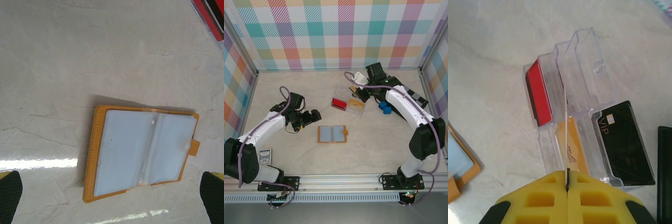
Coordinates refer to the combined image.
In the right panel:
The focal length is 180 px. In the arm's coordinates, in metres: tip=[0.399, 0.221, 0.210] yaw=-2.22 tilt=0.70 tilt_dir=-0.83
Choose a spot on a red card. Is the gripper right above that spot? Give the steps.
Red card: pixel (539, 95)
Going straight down, the gripper lands at: (547, 164)
Offset right in the image ≈ -0.014 m
Offset up in the image ≈ 0.098 m
Image right, in the arm's axes = (cos(yaw), sin(yaw)) = (cos(-2.22), sin(-2.22)) = (-0.605, -0.797)
Image up, in the arm's axes = (-sin(yaw), cos(yaw)) = (0.797, -0.605)
Move = offset right × image right + offset up × image up = -0.014 × (-0.605, -0.797) + 0.098 × (0.797, -0.605) = (0.087, -0.048) m
Goal = tip + move = (0.399, 0.221) + (0.087, -0.048) = (0.486, 0.173) m
Distance to move = √(0.087² + (-0.048)²) = 0.099 m
Lined up (within 0.02 m)? 0.099 ≥ 0.02, so no
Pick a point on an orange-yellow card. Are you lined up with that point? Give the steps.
Orange-yellow card: pixel (575, 149)
Going straight down, the gripper lands at: (547, 164)
Offset right in the image ≈ 0.031 m
Offset up in the image ≈ 0.020 m
Image right, in the arm's axes = (cos(yaw), sin(yaw)) = (cos(-2.22), sin(-2.22)) = (-0.605, -0.797)
Image up, in the arm's axes = (-sin(yaw), cos(yaw)) = (0.797, -0.605)
Move = offset right × image right + offset up × image up = 0.031 × (-0.605, -0.797) + 0.020 × (0.797, -0.605) = (-0.003, -0.037) m
Goal = tip + move = (0.399, 0.221) + (-0.003, -0.037) = (0.396, 0.184) m
Distance to move = √((-0.003)² + (-0.037)²) = 0.037 m
Lined up (within 0.02 m)? 0.037 ≥ 0.02, so no
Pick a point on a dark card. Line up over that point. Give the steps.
Dark card: pixel (625, 140)
Going straight down, the gripper lands at: (547, 164)
Offset right in the image ≈ 0.080 m
Offset up in the image ≈ 0.028 m
Image right, in the arm's axes = (cos(yaw), sin(yaw)) = (cos(-2.22), sin(-2.22)) = (-0.605, -0.797)
Image up, in the arm's axes = (-sin(yaw), cos(yaw)) = (0.797, -0.605)
Move = offset right × image right + offset up × image up = 0.080 × (-0.605, -0.797) + 0.028 × (0.797, -0.605) = (-0.026, -0.081) m
Goal = tip + move = (0.399, 0.221) + (-0.026, -0.081) = (0.373, 0.140) m
Distance to move = √((-0.026)² + (-0.081)²) = 0.085 m
Lined up already (within 0.02 m)? 0.085 ≥ 0.02, so no
